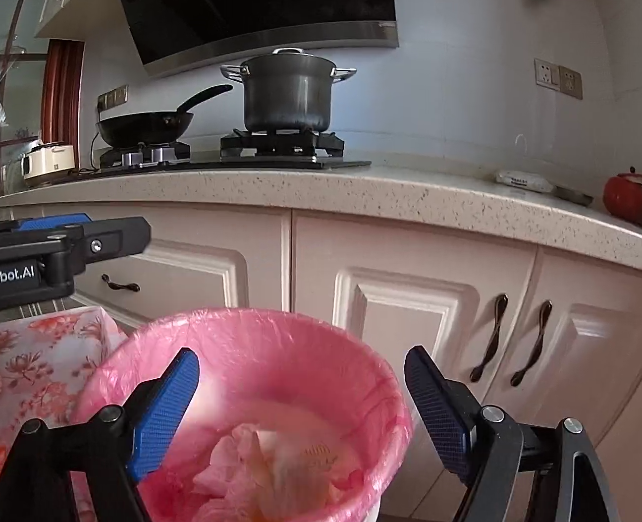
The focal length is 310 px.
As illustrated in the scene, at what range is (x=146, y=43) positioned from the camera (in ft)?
2.496

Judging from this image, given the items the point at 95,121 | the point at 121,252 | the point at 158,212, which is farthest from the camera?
the point at 95,121

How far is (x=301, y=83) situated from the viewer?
527 millimetres

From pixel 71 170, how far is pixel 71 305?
0.860 meters

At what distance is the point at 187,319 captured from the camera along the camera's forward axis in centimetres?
27.2

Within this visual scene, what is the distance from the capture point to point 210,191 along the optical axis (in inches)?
13.91

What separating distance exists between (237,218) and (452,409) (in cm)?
35.4

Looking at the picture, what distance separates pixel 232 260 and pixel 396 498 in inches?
23.09

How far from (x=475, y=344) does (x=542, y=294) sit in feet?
0.352

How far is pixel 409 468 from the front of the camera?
447 mm

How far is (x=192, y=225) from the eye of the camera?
411mm

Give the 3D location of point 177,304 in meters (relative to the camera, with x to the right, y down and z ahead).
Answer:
(-0.246, 0.074, 0.479)

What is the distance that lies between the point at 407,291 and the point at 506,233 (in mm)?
137

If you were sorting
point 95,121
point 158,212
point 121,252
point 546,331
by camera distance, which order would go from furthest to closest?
1. point 95,121
2. point 158,212
3. point 546,331
4. point 121,252

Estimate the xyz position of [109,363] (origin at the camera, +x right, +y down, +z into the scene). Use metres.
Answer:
(-0.171, 0.082, 0.195)

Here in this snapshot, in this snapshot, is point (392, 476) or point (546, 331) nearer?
point (392, 476)

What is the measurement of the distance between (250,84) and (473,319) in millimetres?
584

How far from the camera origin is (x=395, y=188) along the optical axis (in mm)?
290

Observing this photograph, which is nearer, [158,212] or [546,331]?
[546,331]

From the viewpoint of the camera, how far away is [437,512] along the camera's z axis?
472mm

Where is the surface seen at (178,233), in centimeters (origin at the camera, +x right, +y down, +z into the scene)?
(-21.5, -4.4, 42.5)

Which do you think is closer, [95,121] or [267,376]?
[267,376]

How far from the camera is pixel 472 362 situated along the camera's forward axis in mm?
351
